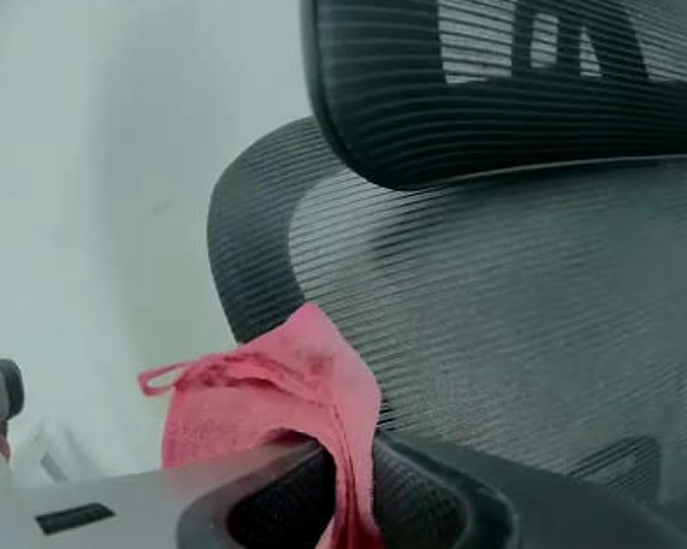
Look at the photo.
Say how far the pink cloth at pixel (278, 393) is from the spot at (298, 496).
approx. 4.2 centimeters
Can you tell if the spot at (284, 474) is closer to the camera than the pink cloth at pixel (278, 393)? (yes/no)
yes
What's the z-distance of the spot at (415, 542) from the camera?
approx. 5.8 centimeters
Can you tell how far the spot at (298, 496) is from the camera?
approx. 6.8 centimeters
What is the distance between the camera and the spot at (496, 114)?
approx. 8.2 centimeters
